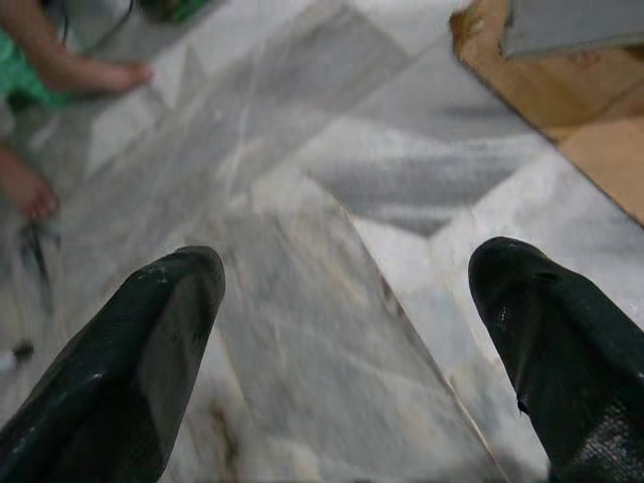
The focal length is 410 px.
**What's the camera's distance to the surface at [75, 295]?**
The surface at [75, 295] sits about 884 mm away.

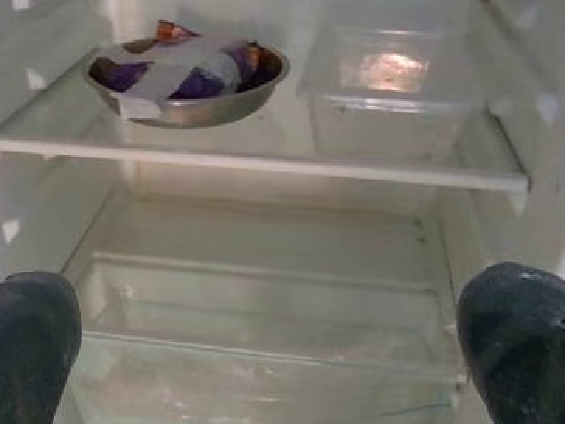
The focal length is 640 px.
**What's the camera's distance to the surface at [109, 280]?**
The surface at [109, 280] sits about 687 mm away.

